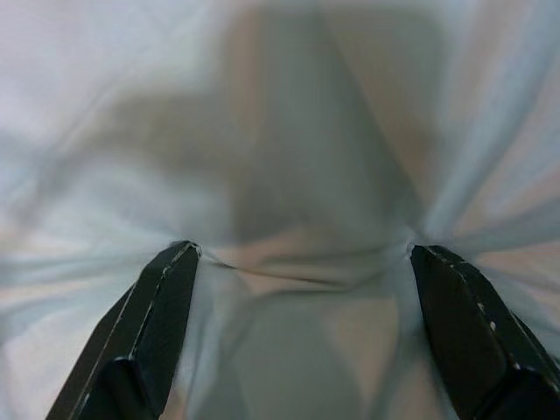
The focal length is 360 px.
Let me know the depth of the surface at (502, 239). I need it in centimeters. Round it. 10 centimeters.
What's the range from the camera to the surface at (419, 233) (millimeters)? 99 millimeters.
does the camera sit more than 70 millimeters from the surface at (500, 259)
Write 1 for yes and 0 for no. 1
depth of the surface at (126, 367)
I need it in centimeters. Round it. 7 centimeters.
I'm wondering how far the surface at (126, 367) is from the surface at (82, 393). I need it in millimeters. 8 millimeters.
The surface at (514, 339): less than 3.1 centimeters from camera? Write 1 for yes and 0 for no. 0
